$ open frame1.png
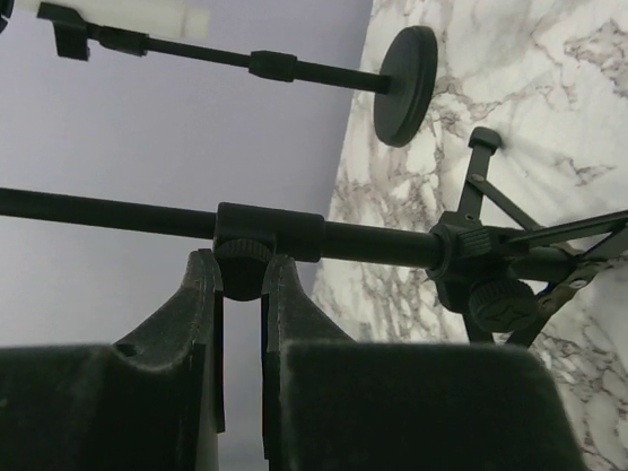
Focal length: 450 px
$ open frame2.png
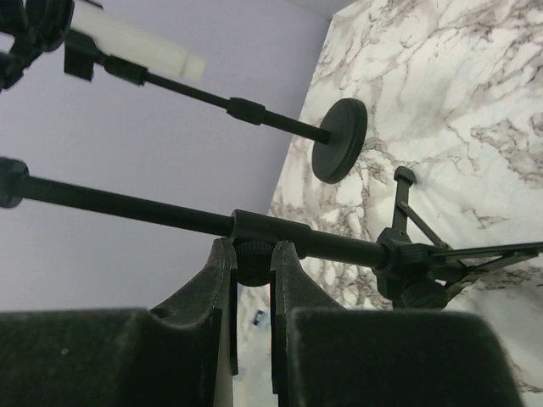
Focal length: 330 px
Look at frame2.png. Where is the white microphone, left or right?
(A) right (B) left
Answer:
B
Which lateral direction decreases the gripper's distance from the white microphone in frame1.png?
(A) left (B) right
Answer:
A
